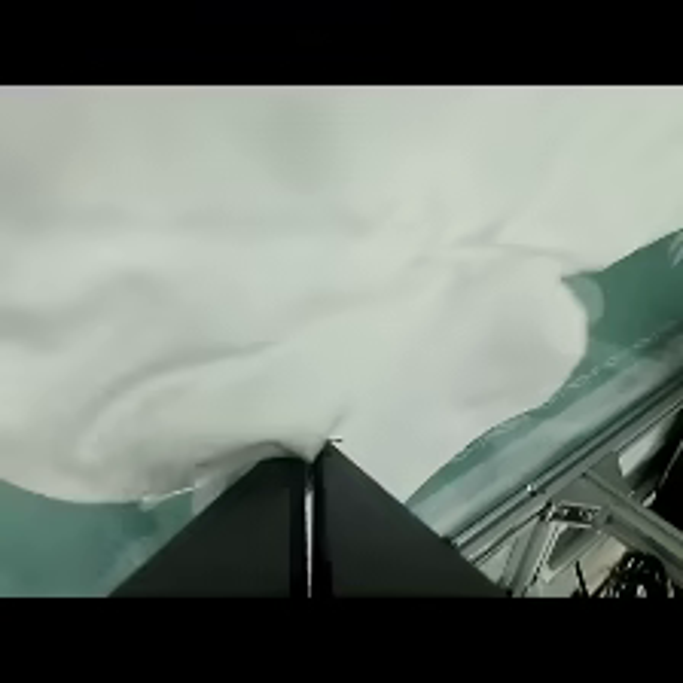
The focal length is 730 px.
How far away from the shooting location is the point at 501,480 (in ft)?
1.353

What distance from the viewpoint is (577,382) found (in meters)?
0.412

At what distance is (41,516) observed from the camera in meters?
0.186

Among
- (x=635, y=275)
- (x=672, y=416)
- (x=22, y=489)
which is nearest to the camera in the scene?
(x=22, y=489)

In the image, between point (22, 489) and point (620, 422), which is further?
point (620, 422)

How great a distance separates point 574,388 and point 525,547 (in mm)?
147

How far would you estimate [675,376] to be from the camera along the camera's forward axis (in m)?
0.553

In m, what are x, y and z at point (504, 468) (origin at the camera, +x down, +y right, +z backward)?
(0.063, 0.103, -0.405)

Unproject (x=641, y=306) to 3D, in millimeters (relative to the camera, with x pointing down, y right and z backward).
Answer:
(-27, 182, -411)

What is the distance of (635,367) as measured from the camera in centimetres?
47.1

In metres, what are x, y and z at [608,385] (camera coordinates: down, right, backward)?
(0.020, 0.179, -0.453)

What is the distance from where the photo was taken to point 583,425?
1.520 feet

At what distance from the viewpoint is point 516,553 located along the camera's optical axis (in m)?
0.507

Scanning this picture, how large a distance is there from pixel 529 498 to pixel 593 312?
140 mm

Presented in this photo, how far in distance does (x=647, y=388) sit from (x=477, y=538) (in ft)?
0.615

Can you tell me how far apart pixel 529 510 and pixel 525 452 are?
0.180 ft

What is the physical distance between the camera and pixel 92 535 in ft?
0.664

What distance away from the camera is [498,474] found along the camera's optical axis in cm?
40.3

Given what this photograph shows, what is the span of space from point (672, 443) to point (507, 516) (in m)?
0.296

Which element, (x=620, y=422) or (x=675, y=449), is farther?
(x=675, y=449)

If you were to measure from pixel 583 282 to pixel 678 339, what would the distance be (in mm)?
216

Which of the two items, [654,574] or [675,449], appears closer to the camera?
[654,574]

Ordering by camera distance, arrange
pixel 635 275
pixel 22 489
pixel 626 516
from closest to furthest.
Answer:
pixel 22 489 → pixel 635 275 → pixel 626 516
